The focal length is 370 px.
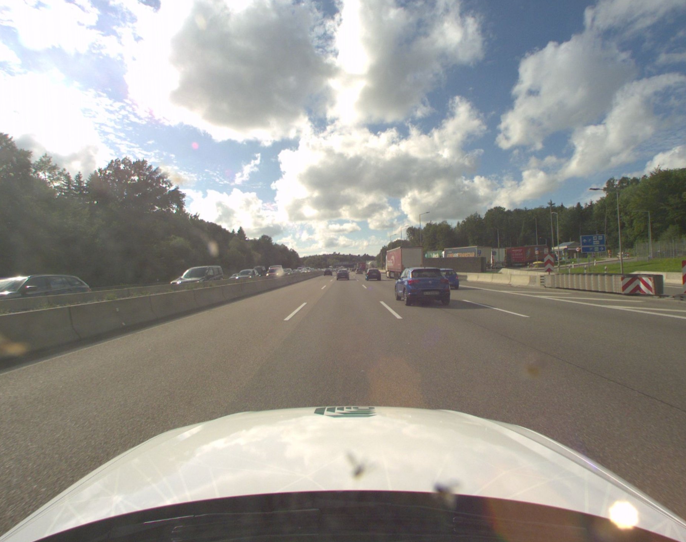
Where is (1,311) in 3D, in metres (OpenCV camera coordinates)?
(-7.54, 0.87, 8.09)

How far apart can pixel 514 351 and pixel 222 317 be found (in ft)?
30.4

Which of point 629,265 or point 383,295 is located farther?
point 629,265

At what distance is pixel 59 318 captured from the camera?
8.12 m

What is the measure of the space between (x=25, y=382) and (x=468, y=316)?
10.3 m

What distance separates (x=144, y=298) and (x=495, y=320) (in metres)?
10.6

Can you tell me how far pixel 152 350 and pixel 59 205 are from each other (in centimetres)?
6771

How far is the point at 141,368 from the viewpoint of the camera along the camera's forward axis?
19.1ft

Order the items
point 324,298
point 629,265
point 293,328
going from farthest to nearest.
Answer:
point 629,265
point 324,298
point 293,328

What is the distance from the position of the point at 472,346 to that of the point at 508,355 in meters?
0.85

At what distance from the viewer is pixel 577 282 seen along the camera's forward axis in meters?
20.2

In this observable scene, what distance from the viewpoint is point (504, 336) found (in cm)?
793

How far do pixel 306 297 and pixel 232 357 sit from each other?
13.7m

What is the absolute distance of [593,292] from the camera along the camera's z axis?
61.4ft

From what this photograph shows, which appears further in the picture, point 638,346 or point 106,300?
point 106,300

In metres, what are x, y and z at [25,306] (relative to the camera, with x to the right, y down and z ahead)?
(-7.55, 0.83, 8.73)

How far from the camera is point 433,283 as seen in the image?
13.2 meters

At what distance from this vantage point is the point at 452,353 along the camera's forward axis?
6480 mm

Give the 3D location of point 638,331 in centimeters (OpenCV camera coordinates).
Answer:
(657, 133, 830)

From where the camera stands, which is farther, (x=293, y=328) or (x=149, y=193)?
(x=149, y=193)

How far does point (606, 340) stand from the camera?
733 cm

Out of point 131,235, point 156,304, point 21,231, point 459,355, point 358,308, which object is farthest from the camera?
point 131,235

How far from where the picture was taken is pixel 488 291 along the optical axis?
22128mm
